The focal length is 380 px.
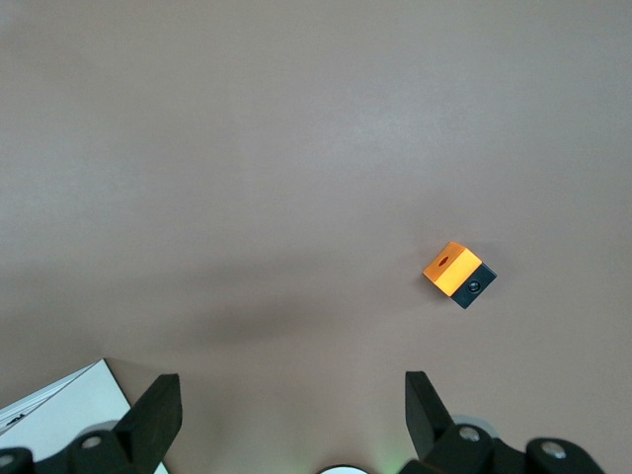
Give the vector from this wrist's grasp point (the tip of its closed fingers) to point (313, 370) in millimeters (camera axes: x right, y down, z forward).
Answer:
(2, 175, 513)

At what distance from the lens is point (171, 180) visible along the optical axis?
0.638m

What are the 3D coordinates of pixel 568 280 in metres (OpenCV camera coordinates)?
(0.422, 0.072, 0.639)

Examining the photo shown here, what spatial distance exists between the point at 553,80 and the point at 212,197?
0.577 meters

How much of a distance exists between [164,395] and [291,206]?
0.513 m

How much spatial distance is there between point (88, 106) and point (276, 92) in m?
0.314

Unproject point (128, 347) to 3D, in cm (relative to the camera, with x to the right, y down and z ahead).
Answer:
(-34.0, 19.5, 68.1)

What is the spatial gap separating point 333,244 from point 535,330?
38.0cm

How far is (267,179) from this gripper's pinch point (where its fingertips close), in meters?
0.500

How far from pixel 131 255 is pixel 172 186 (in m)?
0.141

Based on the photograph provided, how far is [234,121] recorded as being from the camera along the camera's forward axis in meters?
0.621

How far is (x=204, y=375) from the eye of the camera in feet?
2.245

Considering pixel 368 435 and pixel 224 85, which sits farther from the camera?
pixel 368 435

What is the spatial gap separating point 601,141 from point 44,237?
0.943 metres

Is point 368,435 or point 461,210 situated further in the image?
point 368,435

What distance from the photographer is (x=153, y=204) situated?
0.645 meters

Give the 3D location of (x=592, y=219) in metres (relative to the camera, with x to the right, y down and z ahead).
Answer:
(0.451, -0.031, 0.624)

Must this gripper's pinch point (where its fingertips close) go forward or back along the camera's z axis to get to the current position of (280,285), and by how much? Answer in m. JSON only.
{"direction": "forward", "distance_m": 0.494}

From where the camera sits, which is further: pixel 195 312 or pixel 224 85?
pixel 195 312

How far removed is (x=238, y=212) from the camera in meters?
0.642

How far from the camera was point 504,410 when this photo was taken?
0.676 meters

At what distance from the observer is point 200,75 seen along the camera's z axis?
612 mm

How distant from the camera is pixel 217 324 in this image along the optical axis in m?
0.670

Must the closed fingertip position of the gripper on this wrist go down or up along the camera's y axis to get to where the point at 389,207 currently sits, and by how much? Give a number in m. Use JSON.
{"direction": "up", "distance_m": 0.111}

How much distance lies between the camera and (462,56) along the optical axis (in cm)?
59.5
